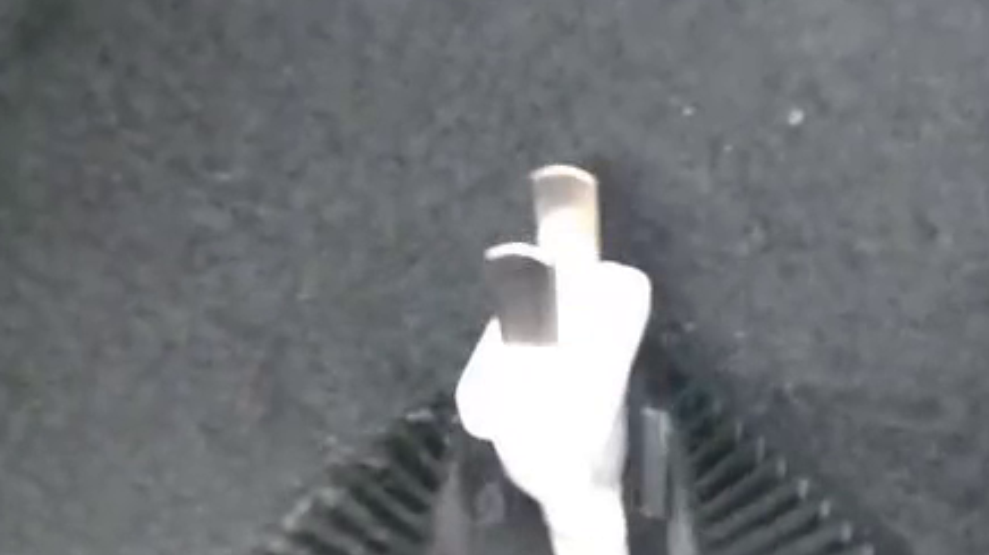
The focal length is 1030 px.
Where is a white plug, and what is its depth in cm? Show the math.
Pixel: (543, 383)
Edge pixels: (463, 373), (625, 388)
Apparent size = sqrt((625 - 463)**2 + (388 - 373)**2) = 163 px
Actual size ~ 1.7 cm
Depth = focal length * actual size / apparent size = 1030 * 1.7 / 163 = 10.7 cm
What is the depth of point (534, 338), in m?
0.104
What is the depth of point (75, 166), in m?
0.107
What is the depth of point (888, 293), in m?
0.110
